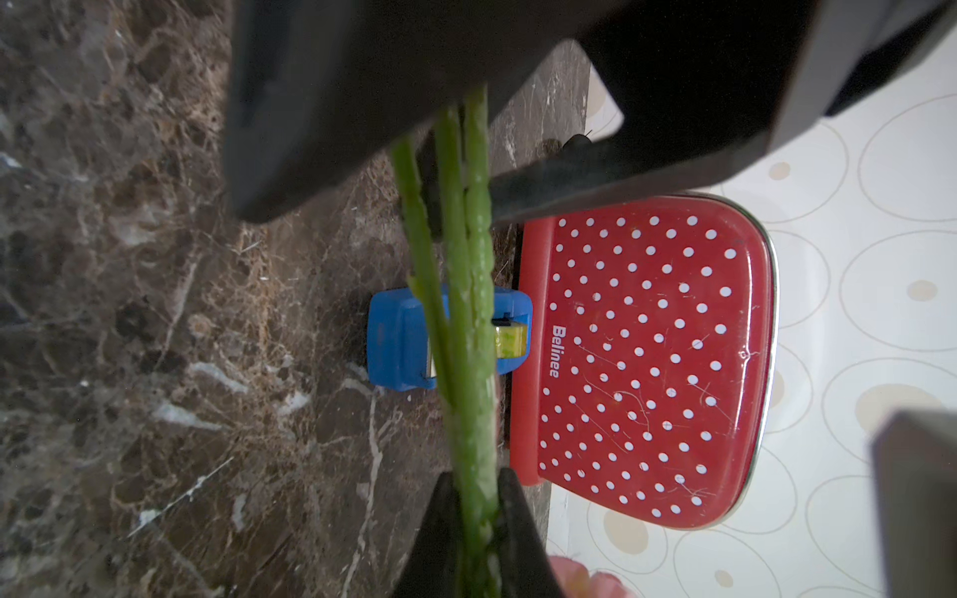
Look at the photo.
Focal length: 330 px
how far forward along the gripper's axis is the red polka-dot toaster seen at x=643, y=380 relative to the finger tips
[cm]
The red polka-dot toaster seen at x=643, y=380: 13.9 cm.

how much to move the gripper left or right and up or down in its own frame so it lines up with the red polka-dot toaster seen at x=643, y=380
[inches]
You'd move 4.9 in right and 3.1 in down.

